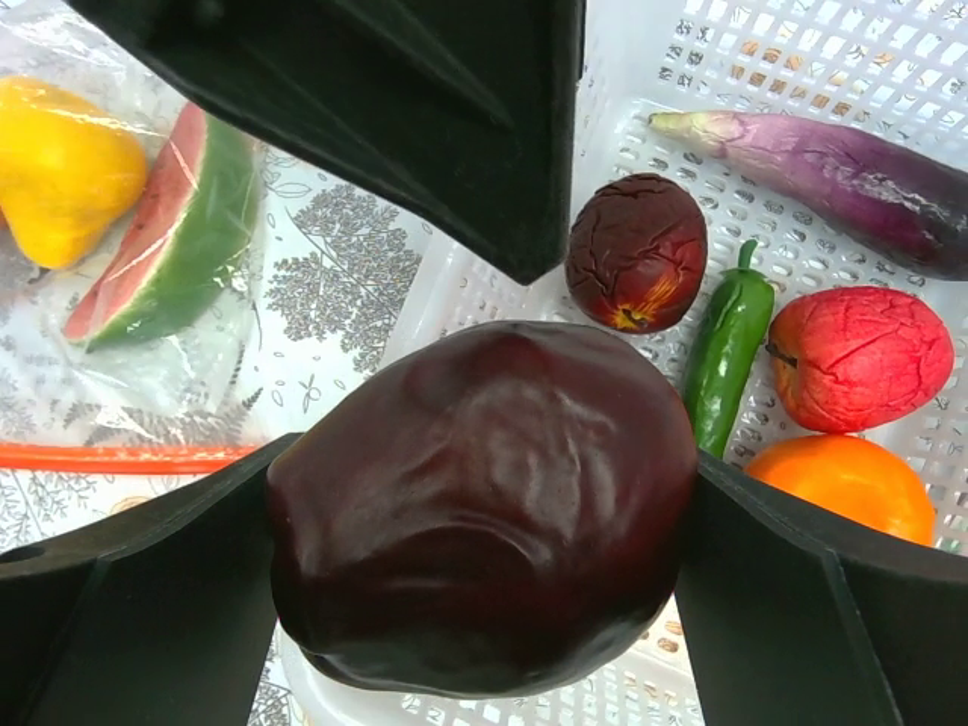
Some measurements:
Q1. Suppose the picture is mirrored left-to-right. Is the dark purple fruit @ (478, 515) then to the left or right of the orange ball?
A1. right

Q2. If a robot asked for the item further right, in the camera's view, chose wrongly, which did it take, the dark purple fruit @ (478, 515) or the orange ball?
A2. the dark purple fruit

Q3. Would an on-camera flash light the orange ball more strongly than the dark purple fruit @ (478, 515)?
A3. no

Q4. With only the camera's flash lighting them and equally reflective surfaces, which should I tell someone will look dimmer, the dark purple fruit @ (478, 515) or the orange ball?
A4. the orange ball

